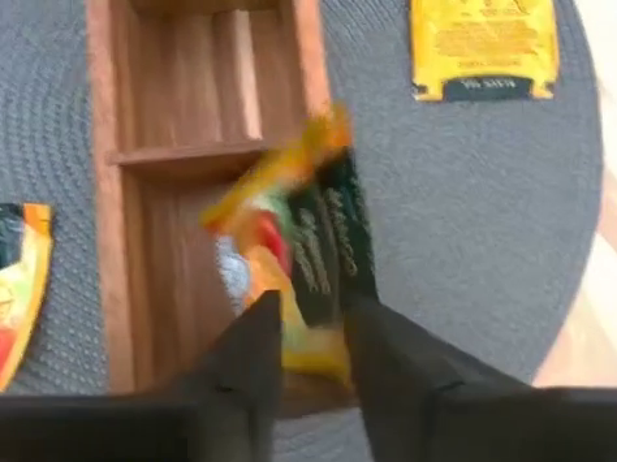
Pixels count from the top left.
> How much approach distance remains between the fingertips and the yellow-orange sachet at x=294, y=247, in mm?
21 millimetres
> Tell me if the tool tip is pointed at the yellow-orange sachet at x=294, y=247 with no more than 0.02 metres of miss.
Yes
